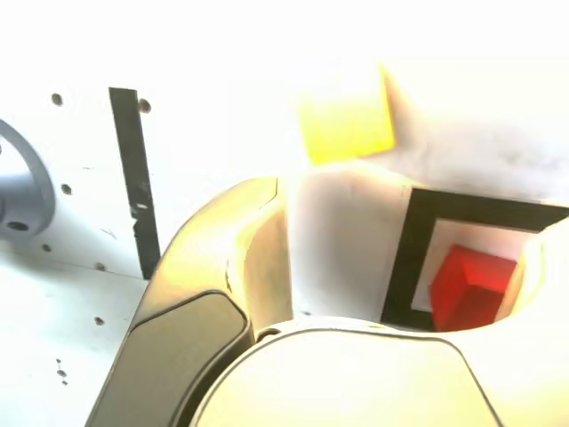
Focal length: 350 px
What distance separates the point at x=203, y=153 from the camera? No need to be exact.
Answer: I'd say 9 inches.
The point at x=304, y=204 and the point at x=15, y=293: distance? No need to be exact.
Answer: Around 12 inches, point to point.
Quick one: depth of the point at x=25, y=31? No need to be exact.
Answer: About 8 inches.
what is distance between the point at x=25, y=31 and the point at x=461, y=236
No need to be exact.
Answer: approx 12 inches
What's the distance to the point at x=15, y=293 from the camera position? No need to be exact.
Answer: The point at x=15, y=293 sits about 13 inches away.
In this picture, how far from the camera is the point at x=461, y=236? No need to be exact.
Answer: Somewhere near 8 inches.
